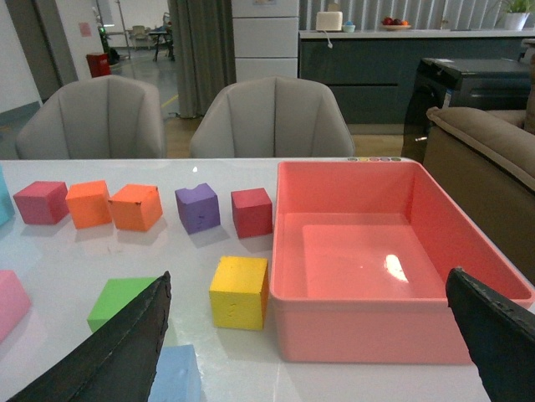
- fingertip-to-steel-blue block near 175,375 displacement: Left: 8.8 centimetres, then down: 20.1 centimetres, then forward: 9.8 centimetres.
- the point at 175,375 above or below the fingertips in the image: Below.
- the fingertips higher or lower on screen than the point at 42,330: Higher.
